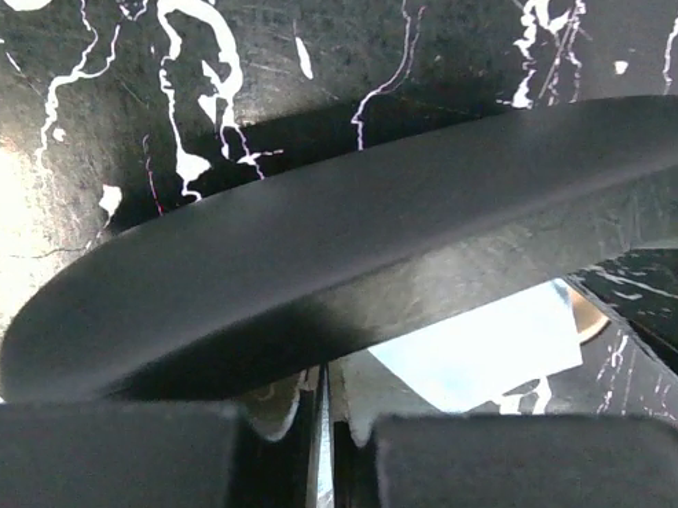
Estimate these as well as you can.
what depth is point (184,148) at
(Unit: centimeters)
13.2 centimeters

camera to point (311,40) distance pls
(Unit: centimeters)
13.5 centimeters

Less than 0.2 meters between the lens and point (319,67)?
Yes

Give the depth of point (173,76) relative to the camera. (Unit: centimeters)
12.7 centimeters

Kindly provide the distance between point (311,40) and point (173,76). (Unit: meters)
0.035 meters

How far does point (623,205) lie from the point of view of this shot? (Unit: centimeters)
8.4 centimeters

